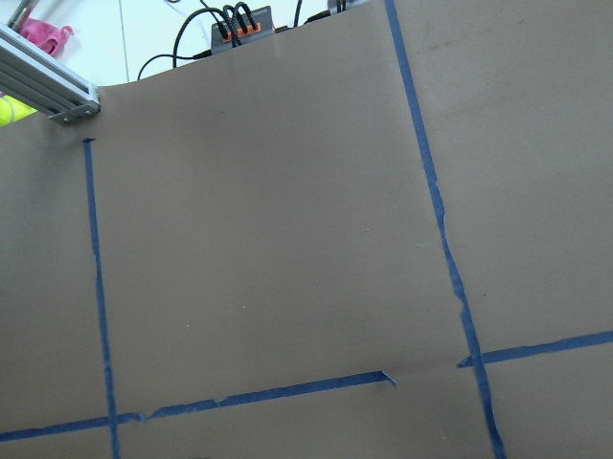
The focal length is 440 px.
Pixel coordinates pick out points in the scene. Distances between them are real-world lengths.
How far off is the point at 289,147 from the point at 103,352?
31.8 centimetres

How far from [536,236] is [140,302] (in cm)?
42.8

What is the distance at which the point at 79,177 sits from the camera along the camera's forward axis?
1.829ft

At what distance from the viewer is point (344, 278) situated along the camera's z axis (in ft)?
1.508

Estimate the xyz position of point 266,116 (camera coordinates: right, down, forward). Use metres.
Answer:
(-0.047, -0.129, 0.510)

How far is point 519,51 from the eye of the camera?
0.455 m

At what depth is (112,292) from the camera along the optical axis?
52.0 centimetres

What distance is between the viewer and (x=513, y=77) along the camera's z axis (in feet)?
1.483

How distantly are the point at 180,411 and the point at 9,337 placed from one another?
9.80 inches

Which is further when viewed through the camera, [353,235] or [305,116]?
[305,116]

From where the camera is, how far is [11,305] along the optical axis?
1.808 feet

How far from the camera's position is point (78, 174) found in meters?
0.558

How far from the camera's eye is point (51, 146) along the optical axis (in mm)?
575

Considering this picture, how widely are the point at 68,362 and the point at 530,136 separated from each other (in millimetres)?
566

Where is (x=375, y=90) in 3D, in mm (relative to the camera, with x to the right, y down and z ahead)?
(75, -151, 484)

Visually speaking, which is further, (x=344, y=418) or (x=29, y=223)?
(x=29, y=223)

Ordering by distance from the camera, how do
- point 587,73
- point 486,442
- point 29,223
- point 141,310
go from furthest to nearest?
point 29,223, point 141,310, point 587,73, point 486,442

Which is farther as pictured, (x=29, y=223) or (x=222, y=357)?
(x=29, y=223)

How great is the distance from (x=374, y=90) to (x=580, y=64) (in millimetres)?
204

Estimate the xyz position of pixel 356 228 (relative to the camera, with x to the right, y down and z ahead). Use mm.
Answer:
(52, 0, 465)

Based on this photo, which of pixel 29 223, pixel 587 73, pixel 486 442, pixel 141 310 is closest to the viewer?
pixel 486 442

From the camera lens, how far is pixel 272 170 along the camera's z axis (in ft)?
1.632

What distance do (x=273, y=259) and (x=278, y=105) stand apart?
0.582 feet
